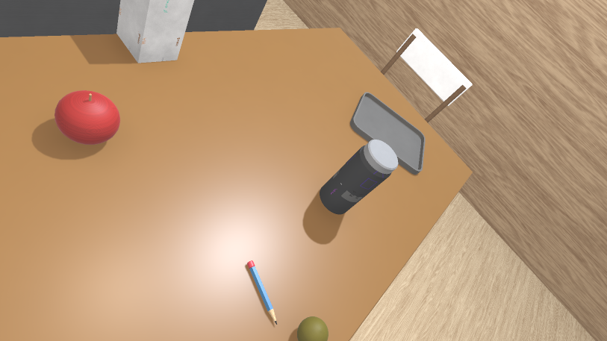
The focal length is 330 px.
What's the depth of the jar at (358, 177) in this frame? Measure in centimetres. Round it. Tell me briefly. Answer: Approximately 50 centimeters.
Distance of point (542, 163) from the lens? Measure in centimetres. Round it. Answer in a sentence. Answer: I'd say 227 centimeters.
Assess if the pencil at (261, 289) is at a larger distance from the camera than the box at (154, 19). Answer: Nope
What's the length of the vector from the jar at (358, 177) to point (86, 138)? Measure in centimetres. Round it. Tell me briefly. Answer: Roughly 36 centimeters in a straight line.
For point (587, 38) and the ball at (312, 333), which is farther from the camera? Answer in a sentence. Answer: Point (587, 38) sits farther back.
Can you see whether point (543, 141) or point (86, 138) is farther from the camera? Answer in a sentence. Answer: I'd go with point (543, 141).
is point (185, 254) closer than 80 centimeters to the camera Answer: Yep
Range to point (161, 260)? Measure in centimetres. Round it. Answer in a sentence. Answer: The depth is 40 centimeters.
